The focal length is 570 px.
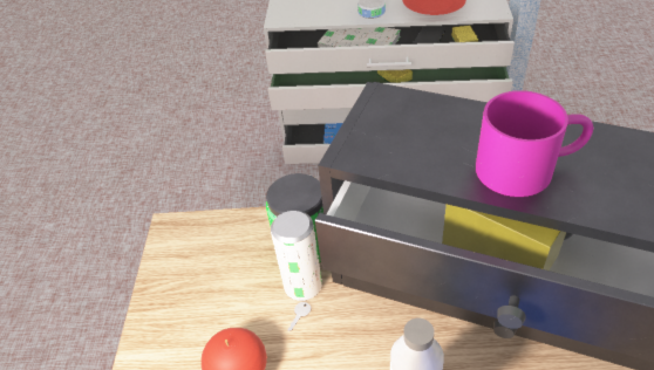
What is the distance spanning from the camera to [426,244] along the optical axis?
0.570 meters

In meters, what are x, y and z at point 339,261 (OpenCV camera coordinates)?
(0.014, 0.087, 0.642)

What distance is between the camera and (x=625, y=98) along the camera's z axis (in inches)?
83.81

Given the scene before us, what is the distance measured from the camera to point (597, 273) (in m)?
0.628

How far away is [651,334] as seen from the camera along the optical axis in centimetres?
52.3

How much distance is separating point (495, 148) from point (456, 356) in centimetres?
29.3

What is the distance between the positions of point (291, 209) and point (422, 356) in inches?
10.78

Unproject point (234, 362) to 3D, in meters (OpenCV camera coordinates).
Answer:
(-0.105, 0.204, 0.652)

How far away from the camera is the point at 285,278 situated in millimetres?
751

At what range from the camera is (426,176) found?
615 mm

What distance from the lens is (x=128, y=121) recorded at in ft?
7.427

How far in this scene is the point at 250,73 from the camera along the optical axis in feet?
7.994

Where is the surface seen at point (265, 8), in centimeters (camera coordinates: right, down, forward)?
(-29.7, -86.0, 282.0)

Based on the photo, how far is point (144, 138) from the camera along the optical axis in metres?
2.179
